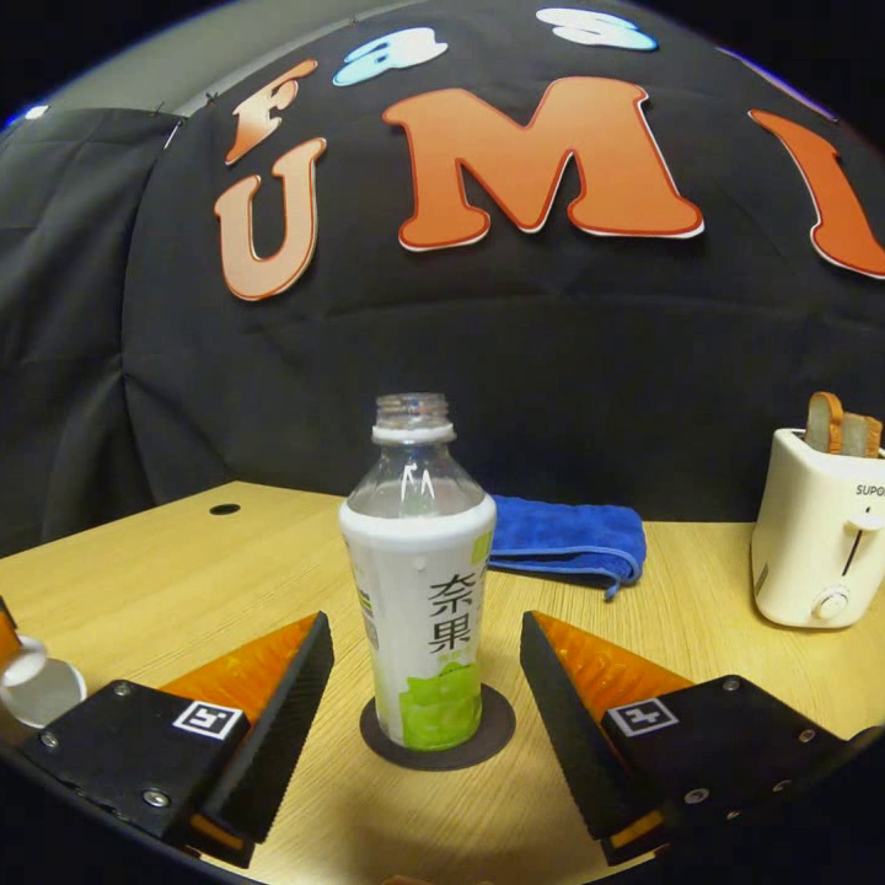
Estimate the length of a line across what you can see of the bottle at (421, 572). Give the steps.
Physical span ≈ 4.5 cm
Edge pixels: (351, 567), (485, 577)
Apparent span = √((485 - 351)² + (577 - 567)²) = 134 px
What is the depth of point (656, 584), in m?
0.301
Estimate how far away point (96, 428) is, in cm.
67.0
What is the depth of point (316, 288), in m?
0.493
